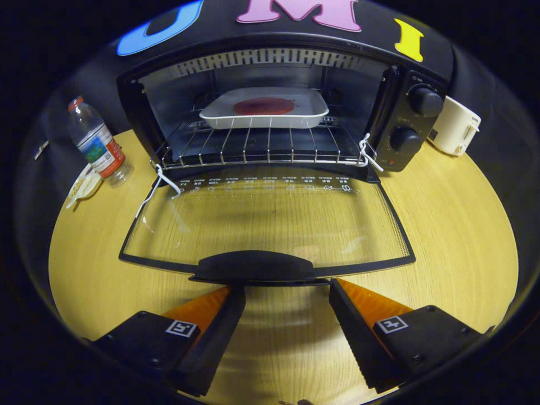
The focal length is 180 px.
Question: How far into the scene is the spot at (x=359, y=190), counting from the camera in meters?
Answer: 0.198 m

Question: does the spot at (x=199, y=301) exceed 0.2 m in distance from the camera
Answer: No

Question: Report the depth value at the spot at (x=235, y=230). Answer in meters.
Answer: 0.172 m

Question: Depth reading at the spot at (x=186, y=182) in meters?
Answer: 0.213 m

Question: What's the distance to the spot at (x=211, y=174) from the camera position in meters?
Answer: 0.218 m

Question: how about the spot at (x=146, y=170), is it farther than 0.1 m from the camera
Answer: Yes

